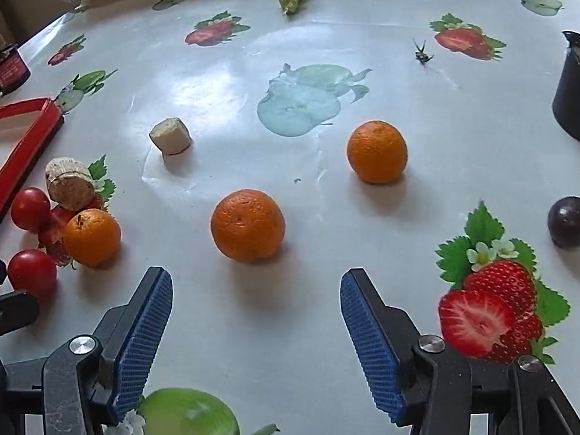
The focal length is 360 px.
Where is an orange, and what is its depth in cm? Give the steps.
Location: (247, 225)
Edge pixels: (210, 226), (285, 226)
Apparent size = 285 − 210 = 75 px
Real size ≈ 3.7 cm
Distance from the camera = focal length × real size / apparent size = 360 × 3.7 / 75 = 17.8 cm
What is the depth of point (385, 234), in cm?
17.6
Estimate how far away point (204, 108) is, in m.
0.28
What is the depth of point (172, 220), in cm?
21.3
